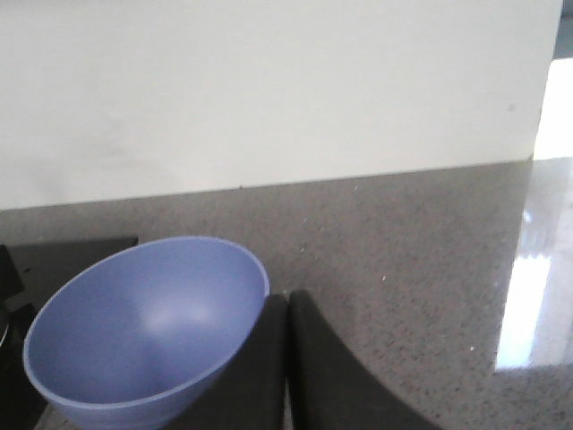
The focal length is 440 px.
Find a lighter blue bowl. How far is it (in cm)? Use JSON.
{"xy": [148, 326], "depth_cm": 34.0}
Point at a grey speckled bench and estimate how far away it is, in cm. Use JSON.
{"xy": [403, 260], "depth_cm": 40.8}
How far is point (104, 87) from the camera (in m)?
0.510
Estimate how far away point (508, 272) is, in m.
0.381
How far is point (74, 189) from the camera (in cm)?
57.5
